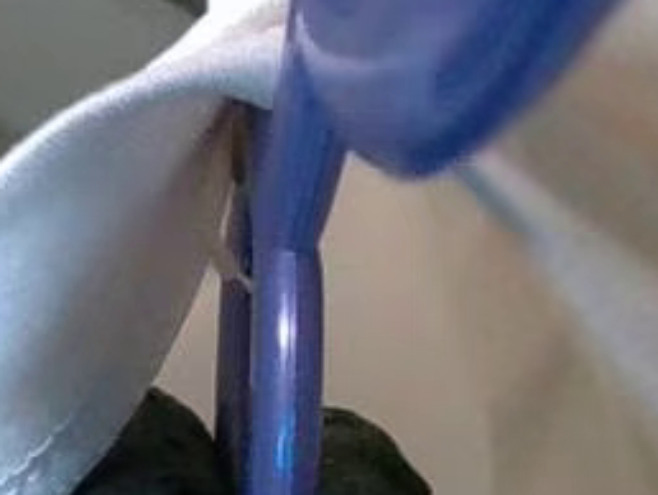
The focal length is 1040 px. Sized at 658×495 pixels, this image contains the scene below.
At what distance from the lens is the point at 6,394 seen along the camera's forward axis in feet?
0.241

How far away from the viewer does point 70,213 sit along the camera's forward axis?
7.2 centimetres

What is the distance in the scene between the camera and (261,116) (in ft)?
0.259

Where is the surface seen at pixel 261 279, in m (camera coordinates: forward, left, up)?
(0.070, 0.004, -0.002)

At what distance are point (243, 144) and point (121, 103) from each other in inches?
0.47

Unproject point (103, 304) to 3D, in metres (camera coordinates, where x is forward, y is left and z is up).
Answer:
(0.076, 0.017, -0.004)

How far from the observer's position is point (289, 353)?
6.8cm

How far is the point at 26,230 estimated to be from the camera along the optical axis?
72 millimetres

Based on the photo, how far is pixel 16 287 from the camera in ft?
0.237

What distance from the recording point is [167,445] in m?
0.076

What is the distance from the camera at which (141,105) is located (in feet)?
0.243

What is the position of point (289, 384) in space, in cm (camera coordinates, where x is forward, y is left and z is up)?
(6.7, 0.2, -0.9)

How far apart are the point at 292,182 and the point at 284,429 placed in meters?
0.016

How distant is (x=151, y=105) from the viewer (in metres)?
0.074
